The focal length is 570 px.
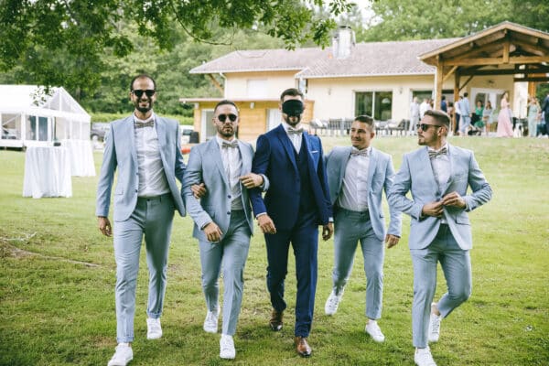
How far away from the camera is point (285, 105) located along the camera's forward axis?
4.90 metres

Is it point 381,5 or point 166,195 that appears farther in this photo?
point 381,5

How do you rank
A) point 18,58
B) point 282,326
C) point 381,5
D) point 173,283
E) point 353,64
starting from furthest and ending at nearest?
point 381,5 → point 353,64 → point 18,58 → point 173,283 → point 282,326

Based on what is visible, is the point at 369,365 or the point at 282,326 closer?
the point at 369,365

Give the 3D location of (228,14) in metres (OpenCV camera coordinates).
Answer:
(-0.73, -2.68, 9.00)

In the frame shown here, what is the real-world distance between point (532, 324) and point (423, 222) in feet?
6.87

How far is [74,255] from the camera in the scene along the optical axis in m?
8.34

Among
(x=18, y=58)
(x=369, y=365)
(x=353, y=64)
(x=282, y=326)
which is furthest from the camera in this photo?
(x=353, y=64)

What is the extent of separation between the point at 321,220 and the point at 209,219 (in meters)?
0.98

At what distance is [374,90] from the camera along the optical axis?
31188 millimetres

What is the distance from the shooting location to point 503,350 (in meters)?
4.96

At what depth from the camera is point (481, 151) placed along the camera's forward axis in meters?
20.1

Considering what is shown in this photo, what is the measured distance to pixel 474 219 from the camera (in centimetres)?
1173

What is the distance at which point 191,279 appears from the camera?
7266 mm

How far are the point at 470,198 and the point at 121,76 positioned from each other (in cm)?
4749

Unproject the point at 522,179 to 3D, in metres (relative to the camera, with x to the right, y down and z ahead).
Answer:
(7.15, -0.09, 16.33)

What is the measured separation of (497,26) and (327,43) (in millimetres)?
16704

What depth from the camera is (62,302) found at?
6055 millimetres

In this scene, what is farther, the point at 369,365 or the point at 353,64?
the point at 353,64

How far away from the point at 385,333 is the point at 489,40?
2109cm

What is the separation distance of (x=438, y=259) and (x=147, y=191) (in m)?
2.47

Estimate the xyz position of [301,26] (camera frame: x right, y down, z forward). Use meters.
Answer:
(0.42, -2.45, 8.91)

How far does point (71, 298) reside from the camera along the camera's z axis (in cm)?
619
